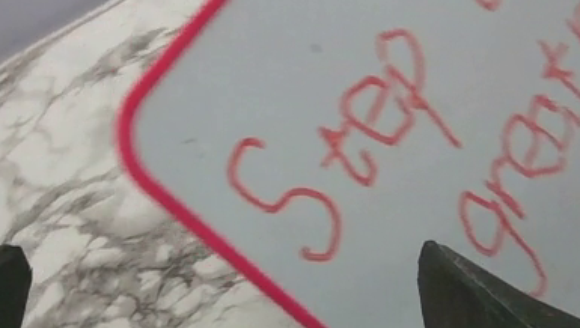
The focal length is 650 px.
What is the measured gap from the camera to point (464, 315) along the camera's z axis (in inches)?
4.63

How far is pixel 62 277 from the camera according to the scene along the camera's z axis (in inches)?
20.02

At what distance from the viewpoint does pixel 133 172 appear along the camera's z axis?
0.23 m

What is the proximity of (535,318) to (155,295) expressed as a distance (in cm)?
40.9

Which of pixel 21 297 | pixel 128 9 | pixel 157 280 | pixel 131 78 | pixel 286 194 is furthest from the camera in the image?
pixel 128 9

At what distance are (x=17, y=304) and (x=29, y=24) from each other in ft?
2.00

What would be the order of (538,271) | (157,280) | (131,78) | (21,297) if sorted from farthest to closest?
1. (131,78)
2. (157,280)
3. (538,271)
4. (21,297)

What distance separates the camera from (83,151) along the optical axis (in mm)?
576

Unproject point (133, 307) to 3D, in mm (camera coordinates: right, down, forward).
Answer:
(-117, 107, 478)

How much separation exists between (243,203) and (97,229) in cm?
31.7

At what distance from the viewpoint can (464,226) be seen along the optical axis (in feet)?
0.97

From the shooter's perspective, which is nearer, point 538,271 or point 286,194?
point 286,194

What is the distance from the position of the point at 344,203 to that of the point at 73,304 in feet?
1.01

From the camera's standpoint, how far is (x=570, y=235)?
0.33m

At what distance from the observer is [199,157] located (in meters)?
0.24

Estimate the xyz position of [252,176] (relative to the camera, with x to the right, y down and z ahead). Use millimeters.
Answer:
(-15, 5, 247)

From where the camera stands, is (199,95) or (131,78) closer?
(199,95)

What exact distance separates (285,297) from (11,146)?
44.3 cm

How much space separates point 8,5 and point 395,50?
1.667 feet

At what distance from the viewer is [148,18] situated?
0.65m

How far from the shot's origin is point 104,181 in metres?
0.55

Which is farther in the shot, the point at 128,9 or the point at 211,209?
the point at 128,9

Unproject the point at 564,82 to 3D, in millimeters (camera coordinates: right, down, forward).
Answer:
(135, -40, 330)
